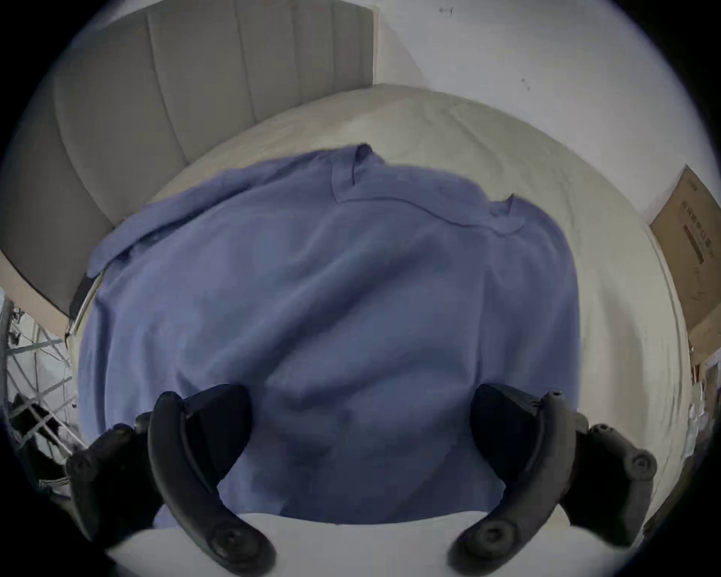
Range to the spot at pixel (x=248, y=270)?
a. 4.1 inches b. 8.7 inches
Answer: a.
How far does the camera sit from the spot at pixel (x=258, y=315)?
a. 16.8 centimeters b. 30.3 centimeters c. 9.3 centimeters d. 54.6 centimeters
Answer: c.
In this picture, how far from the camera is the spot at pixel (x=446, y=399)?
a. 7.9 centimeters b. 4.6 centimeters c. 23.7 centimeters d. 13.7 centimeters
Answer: a.
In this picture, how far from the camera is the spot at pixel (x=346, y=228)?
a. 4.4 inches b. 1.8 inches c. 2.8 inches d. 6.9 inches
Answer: a.
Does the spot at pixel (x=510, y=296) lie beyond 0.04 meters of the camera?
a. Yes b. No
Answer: a.
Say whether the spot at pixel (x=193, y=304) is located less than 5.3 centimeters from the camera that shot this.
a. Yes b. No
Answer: b.
